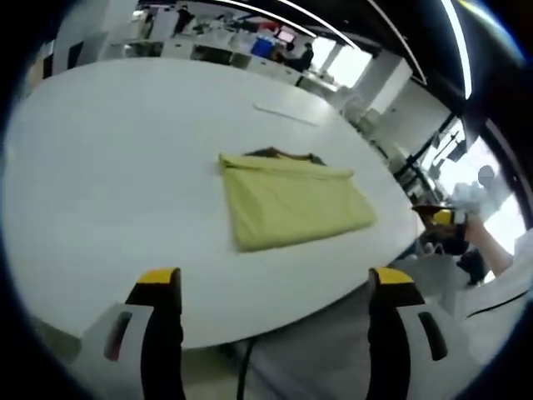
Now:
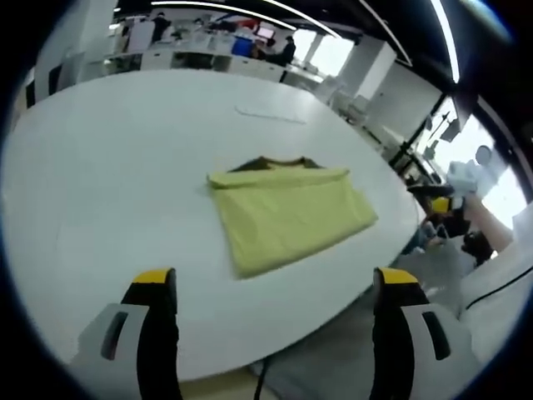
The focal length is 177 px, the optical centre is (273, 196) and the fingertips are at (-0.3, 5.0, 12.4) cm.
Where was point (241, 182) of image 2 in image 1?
[251, 165]
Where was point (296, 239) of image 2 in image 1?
[298, 225]
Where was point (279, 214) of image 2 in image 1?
[284, 200]
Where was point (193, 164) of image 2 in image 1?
[207, 144]
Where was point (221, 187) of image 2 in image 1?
[232, 167]
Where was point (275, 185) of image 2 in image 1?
[282, 173]
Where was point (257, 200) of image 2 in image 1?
[264, 184]
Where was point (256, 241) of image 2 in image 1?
[260, 220]
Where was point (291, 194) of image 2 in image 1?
[297, 184]
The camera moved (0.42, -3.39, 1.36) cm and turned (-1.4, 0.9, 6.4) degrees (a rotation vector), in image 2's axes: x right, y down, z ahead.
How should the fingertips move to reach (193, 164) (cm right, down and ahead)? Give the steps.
In image 1: (207, 144)
Lens distortion: small
Corrected for the turn = (207, 144) rotated by (1.4, -0.9, -6.4) degrees = (198, 147)
Shift in y = 147 - 164 = -17 px
Pixels from centre = 147 - 196 = -49 px
Depth = (focal length · move down - pixels from centre · move ahead) / shift = (177 · (-3.39) - (-49) · 1.36) / (-17) = (-600.03 - (-66.64)) / (-17) = -533.39 / (-17) = 31.4 cm
Right of the camera ≈ -15.5 cm
Down from the camera ≈ -6.1 cm
From the fingertips = (right, down, depth) - fingertips = (-15.5, -6.1, 31.4) - (-0.3, 5.0, 12.4) = (-15.2, -11.1, 19.0) cm
Between the fingers? no
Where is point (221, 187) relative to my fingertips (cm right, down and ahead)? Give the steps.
In image 1: (232, 167)
Lens distortion: small
Corrected for the turn = (232, 167) rotated by (1.4, -0.9, -6.4) degrees = (226, 167)
Shift in y = 167 - 187 = -20 px
Pixels from centre = 167 - 196 = -29 px
Depth = (focal length · move down - pixels from centre · move ahead) / shift = (177 · (-3.39) - (-29) · 1.36) / (-20) = (-600.03 - (-39.44)) / (-20) = -560.59 / (-20) = 28.0 cm
Right of the camera ≈ -8.5 cm
Down from the camera ≈ -1.4 cm
From the fingertips = (right, down, depth) - fingertips = (-8.5, -1.4, 28.0) - (-0.3, 5.0, 12.4) = (-8.2, -6.4, 15.6) cm
Between the fingers? no
